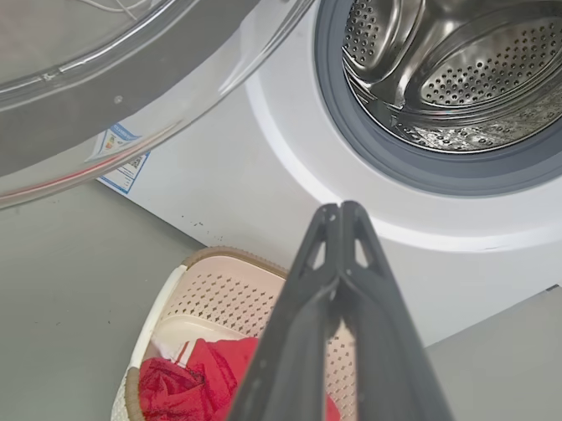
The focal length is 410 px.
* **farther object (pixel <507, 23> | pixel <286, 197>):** pixel <507, 23>
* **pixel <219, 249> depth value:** 51.8cm
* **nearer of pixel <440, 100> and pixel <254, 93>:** pixel <254, 93>
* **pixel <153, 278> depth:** 62.7cm
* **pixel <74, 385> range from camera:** 51.1cm
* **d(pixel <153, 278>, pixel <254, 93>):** 31.2cm
